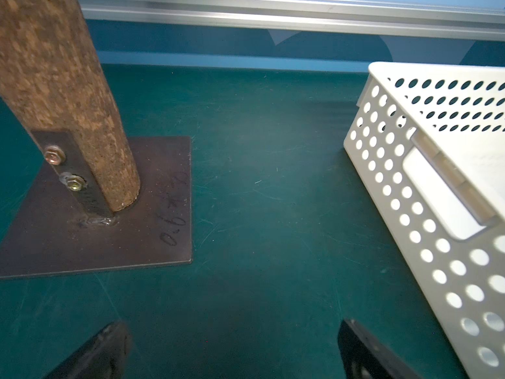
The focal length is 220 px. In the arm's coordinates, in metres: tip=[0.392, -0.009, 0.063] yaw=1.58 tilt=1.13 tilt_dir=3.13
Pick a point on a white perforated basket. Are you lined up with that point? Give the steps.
White perforated basket: at (478, 266)
Where the gripper would land if lowered vertically: (230, 343)
Gap right in the picture ≈ 0.134 m
Gap up in the picture ≈ 0.030 m
Picture right, in the arm's axes = (cos(yaw), sin(yaw)) = (cos(1.58), sin(1.58)) = (-0.009, 1.000)
Picture up, in the arm's axes = (-sin(yaw), cos(yaw)) = (-1.000, -0.009)
Move = gap right * picture right + gap up * picture up = 0.134 * (-0.009, 1.000) + 0.030 * (-1.000, -0.009) = (-0.031, 0.134) m
New position = tip + move = (0.392, -0.009) + (-0.031, 0.134) = (0.361, 0.125) m
Length of the move = sqrt((-0.031)^2 + 0.134^2) = 0.138 m
Lined up (within 0.02 m)? 0.138 >= 0.02, so no
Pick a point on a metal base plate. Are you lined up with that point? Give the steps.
Metal base plate: at (51, 244)
Where the gripper would land if lowered vertically: (230, 343)
Gap right in the picture ≈ -0.133 m
Gap up in the picture ≈ 0.058 m
Picture right, in the arm's axes = (cos(yaw), sin(yaw)) = (cos(1.58), sin(1.58)) = (-0.009, 1.000)
Picture up, in the arm's axes = (-sin(yaw), cos(yaw)) = (-1.000, -0.009)
Move = gap right * picture right + gap up * picture up = -0.133 * (-0.009, 1.000) + 0.058 * (-1.000, -0.009) = (-0.057, -0.134) m
New position = tip + move = (0.392, -0.009) + (-0.057, -0.134) = (0.335, -0.143) m
Length of the move = sqrt((-0.057)^2 + (-0.134)^2) = 0.146 m
Lined up (within 0.02 m)? 0.146 >= 0.02, so no
